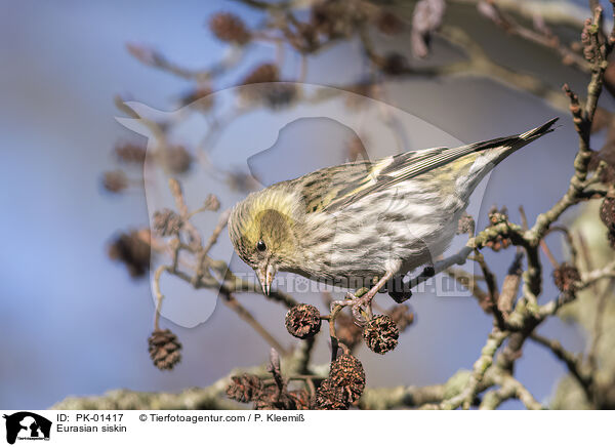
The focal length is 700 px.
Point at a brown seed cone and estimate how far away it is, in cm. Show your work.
Pixel: (347, 376)
Edges: (340, 356), (356, 399)
Span in pixels = √((356 − 340)² + (399 − 356)²) = 46 px
Actual span ≈ 1.5 cm
Depth = focal length × actual span / span in pixels = 700 × 1.5 / 46 = 22.8 cm
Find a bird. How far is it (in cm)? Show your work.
Pixel: (366, 213)
Edges: (240, 256), (550, 130)
Span in pixels = √((550 − 240)² + (256 − 130)²) = 335 px
Actual span ≈ 12.5 cm
Depth = focal length × actual span / span in pixels = 700 × 12.5 / 335 = 26.1 cm
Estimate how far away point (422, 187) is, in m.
0.263
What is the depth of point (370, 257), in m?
0.255
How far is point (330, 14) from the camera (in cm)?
30.8
